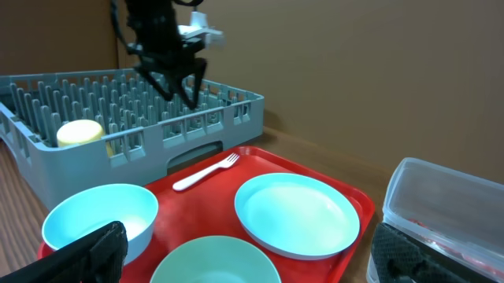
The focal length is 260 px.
Operator: For the bowl @ <123, 203>, what's the left/right correction for the gripper? Roughly is fine. Write numbers in words.
Robot: left seventeen centimetres
Operator: I'm aiming for the white utensil @ <226, 163>: left or right from here?
Robot: left
Operator: Left or right: which way must the jaws travel to line up with the red tray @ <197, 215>?
Robot: left
Operator: How far forward until the jaws are level with the white utensil @ <226, 163>? Roughly is fine. Write numbers in words.
Robot: thirty-seven centimetres
